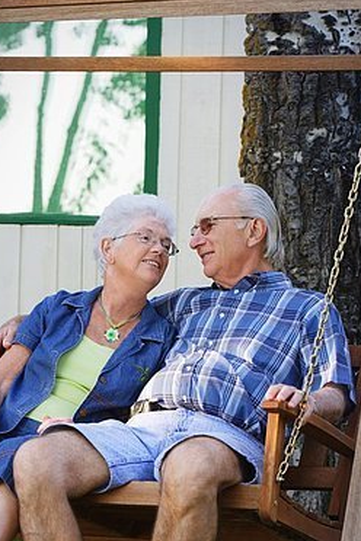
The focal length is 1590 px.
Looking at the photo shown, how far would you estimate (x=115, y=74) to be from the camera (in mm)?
7412

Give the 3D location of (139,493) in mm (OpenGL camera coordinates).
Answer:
(-94, -507, -3596)

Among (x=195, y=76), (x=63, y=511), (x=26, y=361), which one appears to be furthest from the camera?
(x=195, y=76)

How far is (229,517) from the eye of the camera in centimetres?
363

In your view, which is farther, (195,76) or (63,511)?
(195,76)

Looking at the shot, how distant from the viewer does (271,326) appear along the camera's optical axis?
415 centimetres

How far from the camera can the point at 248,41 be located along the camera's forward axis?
17.7 feet

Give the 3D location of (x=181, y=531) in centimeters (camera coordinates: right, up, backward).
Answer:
(0, -57, -348)

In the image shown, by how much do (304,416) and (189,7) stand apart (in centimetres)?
105

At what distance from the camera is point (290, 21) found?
5.30 meters

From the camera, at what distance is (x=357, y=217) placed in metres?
5.36

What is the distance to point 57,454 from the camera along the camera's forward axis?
11.9 feet

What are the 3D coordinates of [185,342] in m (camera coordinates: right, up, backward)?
(0.01, -0.19, -4.22)

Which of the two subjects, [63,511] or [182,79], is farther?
[182,79]

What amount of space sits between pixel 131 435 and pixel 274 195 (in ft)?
5.55

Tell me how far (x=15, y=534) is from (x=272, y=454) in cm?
66

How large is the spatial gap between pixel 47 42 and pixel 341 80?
8.24 ft

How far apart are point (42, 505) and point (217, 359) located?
72 centimetres

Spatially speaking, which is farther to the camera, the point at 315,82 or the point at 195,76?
the point at 195,76

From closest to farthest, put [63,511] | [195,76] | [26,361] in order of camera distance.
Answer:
1. [63,511]
2. [26,361]
3. [195,76]

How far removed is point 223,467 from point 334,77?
6.97 ft

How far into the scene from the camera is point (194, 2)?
387 cm

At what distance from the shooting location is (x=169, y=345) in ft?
14.0
